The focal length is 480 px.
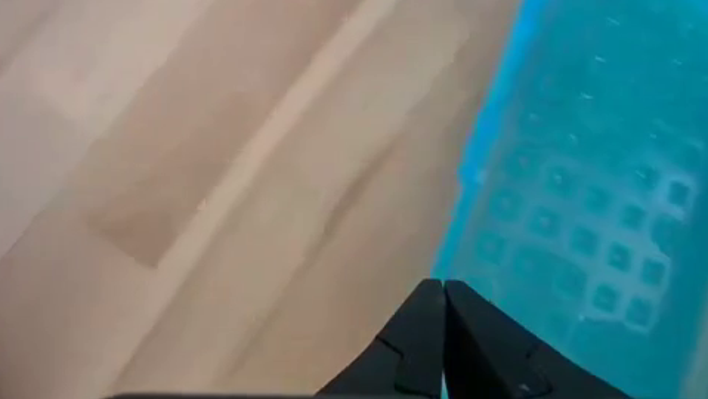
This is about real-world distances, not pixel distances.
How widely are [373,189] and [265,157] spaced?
4.4 cm

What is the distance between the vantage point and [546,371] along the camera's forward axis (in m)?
0.061

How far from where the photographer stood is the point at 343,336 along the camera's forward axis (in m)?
0.183

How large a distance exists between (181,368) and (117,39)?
0.132 m

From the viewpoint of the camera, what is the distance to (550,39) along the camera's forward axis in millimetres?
191

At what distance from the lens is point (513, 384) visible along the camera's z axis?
2.30 inches

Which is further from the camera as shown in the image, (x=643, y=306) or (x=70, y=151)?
(x=70, y=151)

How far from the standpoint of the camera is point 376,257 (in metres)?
0.187

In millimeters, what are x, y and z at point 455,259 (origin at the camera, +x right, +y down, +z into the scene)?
(39, 23, 180)

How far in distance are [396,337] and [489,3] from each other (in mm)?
174

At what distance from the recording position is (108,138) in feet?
0.644

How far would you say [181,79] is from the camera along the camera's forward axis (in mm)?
200

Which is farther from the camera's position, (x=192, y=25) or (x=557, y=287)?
(x=192, y=25)

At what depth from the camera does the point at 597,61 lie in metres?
0.190

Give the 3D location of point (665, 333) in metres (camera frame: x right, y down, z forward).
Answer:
(0.122, 0.052, 0.173)

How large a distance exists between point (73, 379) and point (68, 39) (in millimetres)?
132

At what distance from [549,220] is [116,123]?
17.4 cm

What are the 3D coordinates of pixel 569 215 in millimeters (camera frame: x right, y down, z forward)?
(85, 6, 181)

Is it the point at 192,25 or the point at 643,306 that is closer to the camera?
the point at 643,306

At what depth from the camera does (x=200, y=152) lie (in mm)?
195
